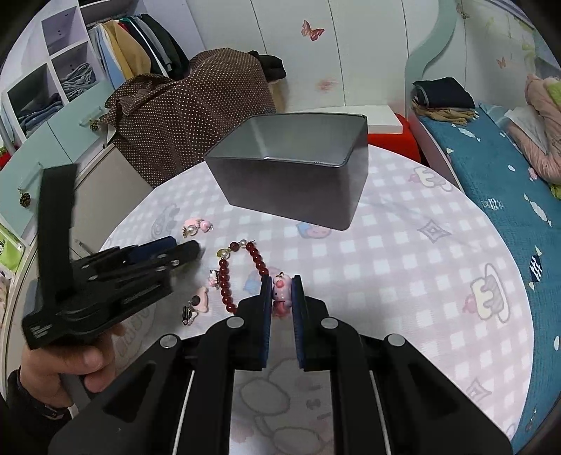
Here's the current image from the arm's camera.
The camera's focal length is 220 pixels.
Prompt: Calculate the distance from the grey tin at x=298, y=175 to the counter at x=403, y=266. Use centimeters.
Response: 10.9 centimeters.

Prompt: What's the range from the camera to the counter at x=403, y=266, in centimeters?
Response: 14.9 centimeters.

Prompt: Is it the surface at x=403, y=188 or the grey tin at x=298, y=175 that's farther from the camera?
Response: The surface at x=403, y=188.

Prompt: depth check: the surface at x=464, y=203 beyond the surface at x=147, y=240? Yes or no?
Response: No.

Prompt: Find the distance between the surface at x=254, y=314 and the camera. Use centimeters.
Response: 8.4 centimeters.

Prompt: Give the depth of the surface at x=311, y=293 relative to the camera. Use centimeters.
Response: 15.8 centimeters.

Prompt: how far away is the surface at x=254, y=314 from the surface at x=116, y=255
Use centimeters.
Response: 17.0 centimeters.

